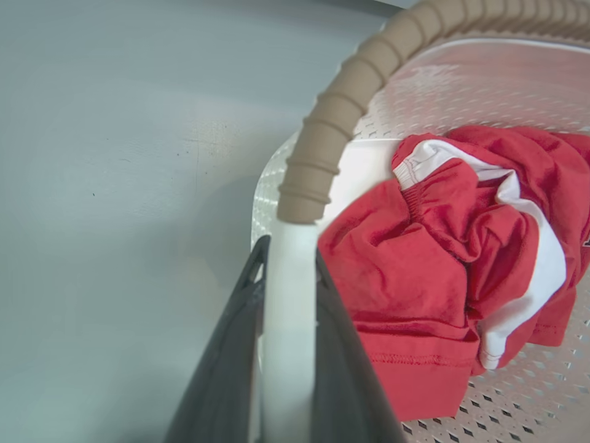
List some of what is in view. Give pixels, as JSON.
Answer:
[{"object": "white side handle", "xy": [287, 307]}]

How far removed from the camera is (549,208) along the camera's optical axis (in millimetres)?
197

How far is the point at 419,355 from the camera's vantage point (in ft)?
0.57

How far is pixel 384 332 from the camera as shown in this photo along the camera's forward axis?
17.4 centimetres

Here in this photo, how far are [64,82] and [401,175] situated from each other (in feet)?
0.70

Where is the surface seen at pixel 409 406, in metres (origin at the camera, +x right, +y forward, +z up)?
(0.069, 0.177, -0.112)

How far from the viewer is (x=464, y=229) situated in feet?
0.62

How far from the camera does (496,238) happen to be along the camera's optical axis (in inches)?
7.25

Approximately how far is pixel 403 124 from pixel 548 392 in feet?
0.71

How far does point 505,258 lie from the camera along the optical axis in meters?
0.19

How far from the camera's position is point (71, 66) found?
16.8 cm

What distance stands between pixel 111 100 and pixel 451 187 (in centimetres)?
21.4

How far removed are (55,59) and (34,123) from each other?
0.04 meters

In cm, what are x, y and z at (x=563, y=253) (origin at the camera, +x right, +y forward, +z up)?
(16.5, 18.4, -1.9)

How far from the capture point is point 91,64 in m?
0.17
